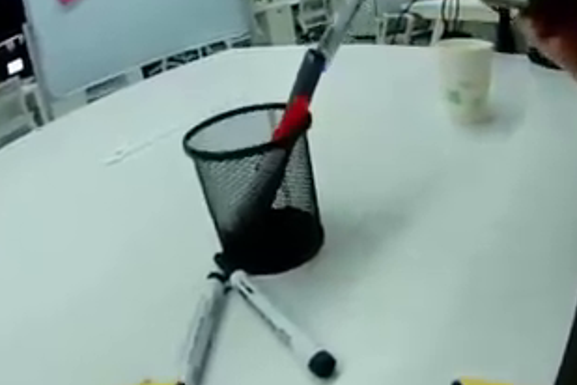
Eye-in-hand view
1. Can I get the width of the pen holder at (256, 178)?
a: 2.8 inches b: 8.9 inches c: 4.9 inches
a
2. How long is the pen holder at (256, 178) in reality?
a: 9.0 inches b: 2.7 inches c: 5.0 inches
c
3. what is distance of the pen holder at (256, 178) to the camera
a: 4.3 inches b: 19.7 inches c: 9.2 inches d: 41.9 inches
c
